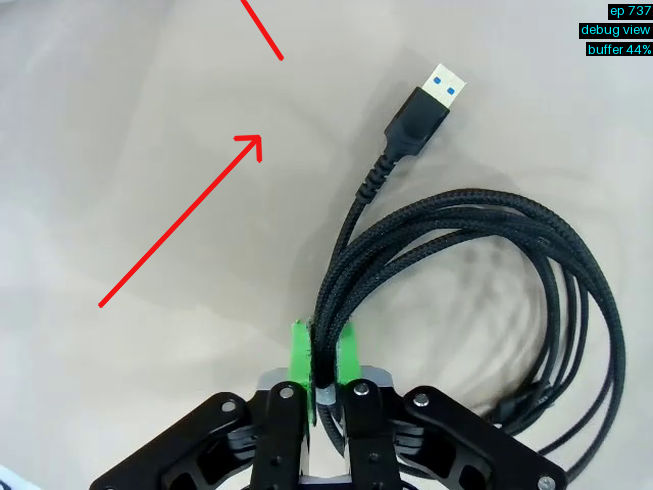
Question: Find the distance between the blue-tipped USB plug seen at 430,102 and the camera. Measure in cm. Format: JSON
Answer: {"result_cm": 12}

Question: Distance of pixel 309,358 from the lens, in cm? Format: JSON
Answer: {"result_cm": 13}

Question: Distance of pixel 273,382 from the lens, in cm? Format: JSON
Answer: {"result_cm": 12}

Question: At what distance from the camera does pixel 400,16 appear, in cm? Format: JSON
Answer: {"result_cm": 12}

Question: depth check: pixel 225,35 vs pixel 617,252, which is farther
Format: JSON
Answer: {"result": "pixel 617,252"}

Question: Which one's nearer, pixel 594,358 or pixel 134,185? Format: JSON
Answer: {"result": "pixel 134,185"}

